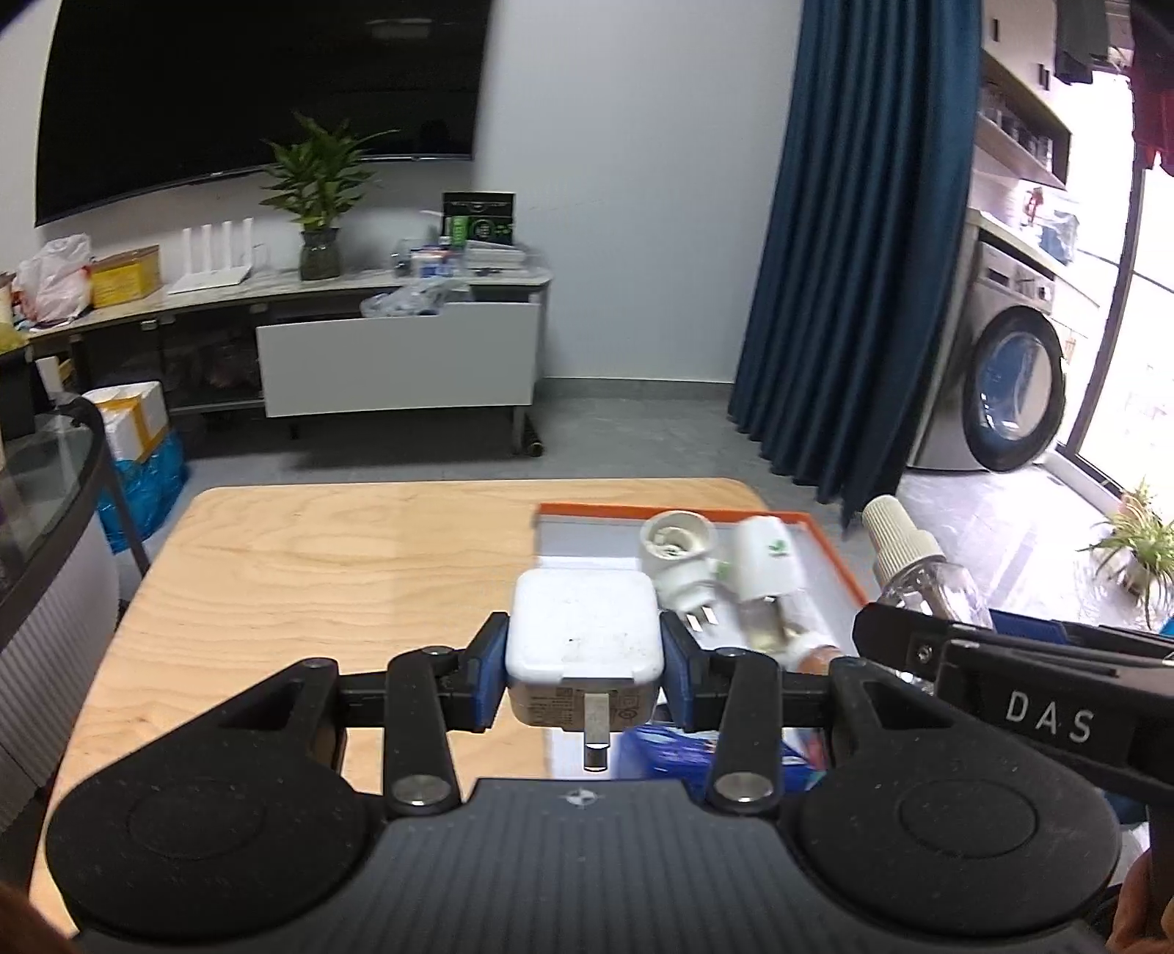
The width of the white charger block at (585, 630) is 37 millimetres.
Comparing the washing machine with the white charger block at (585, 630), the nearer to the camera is the white charger block.
